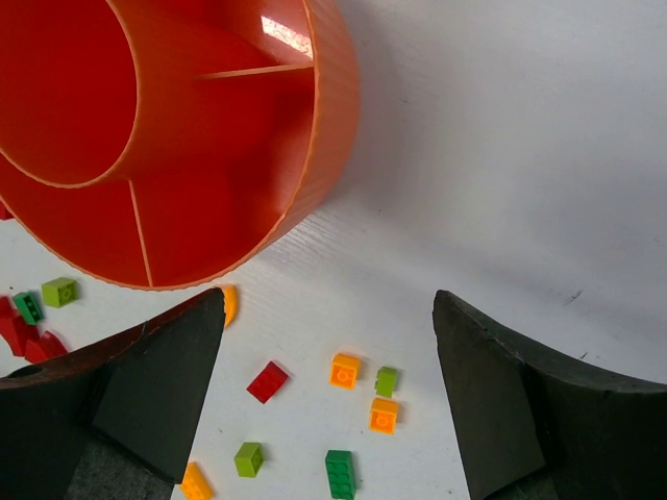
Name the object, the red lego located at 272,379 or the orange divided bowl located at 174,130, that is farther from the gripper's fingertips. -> The red lego.
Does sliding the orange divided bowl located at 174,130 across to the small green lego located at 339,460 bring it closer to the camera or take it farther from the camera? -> Farther.
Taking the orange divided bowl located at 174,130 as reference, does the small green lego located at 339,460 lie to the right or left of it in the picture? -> Right.
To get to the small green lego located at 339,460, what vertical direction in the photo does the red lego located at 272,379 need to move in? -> Down.
